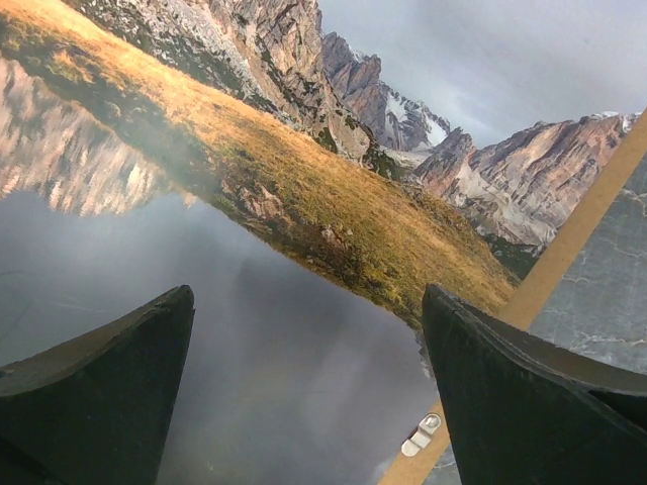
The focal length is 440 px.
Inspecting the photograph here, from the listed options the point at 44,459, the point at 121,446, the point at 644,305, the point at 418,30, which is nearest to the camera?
the point at 44,459

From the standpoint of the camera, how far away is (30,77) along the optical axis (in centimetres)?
16.8

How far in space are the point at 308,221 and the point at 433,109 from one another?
0.212 feet

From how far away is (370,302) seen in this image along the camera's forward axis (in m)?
0.182

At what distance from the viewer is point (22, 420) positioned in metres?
0.061

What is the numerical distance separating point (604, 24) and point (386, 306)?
13.3 centimetres

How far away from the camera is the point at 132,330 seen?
0.099 meters

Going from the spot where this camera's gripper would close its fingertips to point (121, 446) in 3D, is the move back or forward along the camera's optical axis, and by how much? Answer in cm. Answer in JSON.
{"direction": "back", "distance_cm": 5.7}

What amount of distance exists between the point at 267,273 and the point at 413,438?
0.097m

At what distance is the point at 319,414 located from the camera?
188 mm

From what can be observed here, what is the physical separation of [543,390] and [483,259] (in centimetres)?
11.1

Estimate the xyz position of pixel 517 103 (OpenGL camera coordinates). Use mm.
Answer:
(73, 53, -168)

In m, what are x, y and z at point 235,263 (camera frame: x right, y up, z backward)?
(-0.036, -0.008, -0.178)

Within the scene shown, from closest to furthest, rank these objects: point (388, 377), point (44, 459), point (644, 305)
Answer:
point (44, 459) → point (388, 377) → point (644, 305)

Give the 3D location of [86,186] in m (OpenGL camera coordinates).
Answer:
(-0.097, 0.023, -0.174)

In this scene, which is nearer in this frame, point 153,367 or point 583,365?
point 583,365

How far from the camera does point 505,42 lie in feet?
0.538

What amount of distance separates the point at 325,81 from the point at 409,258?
0.077 meters

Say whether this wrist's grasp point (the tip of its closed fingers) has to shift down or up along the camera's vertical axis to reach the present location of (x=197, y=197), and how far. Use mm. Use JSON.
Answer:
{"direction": "up", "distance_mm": 36}

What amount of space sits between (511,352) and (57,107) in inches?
7.17

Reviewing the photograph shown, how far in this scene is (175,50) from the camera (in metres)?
0.166

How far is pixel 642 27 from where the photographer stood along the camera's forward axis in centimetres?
16.3

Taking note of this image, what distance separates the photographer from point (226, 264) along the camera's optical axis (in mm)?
178

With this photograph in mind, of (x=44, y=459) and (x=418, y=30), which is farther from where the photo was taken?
(x=418, y=30)

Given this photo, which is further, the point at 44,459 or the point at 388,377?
the point at 388,377

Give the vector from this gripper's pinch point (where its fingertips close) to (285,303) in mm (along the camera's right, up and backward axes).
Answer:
(-10, -8, -31)

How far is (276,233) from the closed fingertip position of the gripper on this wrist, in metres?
0.037
